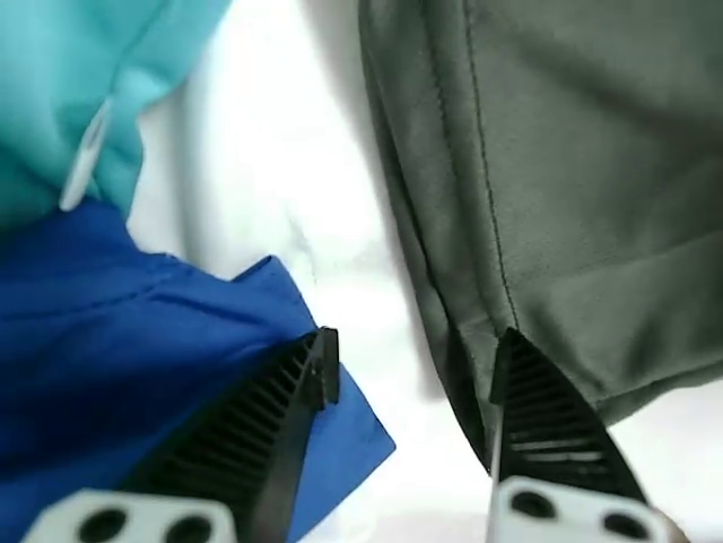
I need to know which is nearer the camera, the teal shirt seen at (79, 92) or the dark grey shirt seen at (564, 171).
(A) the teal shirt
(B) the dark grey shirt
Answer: A
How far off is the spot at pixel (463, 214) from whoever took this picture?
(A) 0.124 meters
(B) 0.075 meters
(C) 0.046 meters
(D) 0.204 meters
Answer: A
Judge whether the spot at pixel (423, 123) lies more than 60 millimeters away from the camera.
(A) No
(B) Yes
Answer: B
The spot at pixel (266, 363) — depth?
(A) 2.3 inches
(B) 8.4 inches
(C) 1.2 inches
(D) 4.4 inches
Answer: D
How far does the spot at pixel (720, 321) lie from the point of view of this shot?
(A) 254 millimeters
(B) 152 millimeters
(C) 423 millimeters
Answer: B
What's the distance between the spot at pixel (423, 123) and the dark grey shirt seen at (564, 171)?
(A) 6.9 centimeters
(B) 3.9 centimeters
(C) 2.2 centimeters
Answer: B
